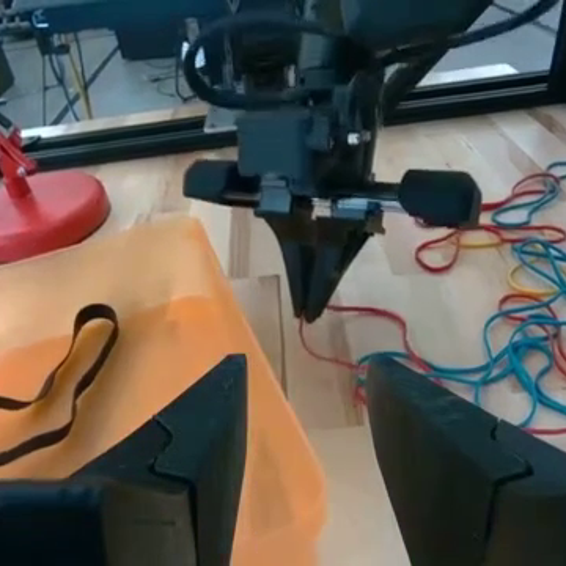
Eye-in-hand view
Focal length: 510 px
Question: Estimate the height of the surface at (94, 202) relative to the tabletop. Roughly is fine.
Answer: Its height is 2 centimetres.

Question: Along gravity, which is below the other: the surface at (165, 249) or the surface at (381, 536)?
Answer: The surface at (381, 536) is lower.

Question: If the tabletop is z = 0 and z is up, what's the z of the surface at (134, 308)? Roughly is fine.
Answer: Its height is 0 centimetres.

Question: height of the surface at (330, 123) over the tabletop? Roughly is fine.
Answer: Its height is 15 centimetres.

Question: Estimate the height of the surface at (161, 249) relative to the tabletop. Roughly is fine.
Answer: Its height is 3 centimetres.

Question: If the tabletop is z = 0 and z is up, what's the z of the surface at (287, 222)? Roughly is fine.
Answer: Its height is 8 centimetres.

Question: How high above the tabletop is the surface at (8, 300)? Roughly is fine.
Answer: Its height is 2 centimetres.

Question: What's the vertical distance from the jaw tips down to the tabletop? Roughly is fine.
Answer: The drop is 17 centimetres.

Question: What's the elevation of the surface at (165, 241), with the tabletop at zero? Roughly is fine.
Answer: It's 4 centimetres up.

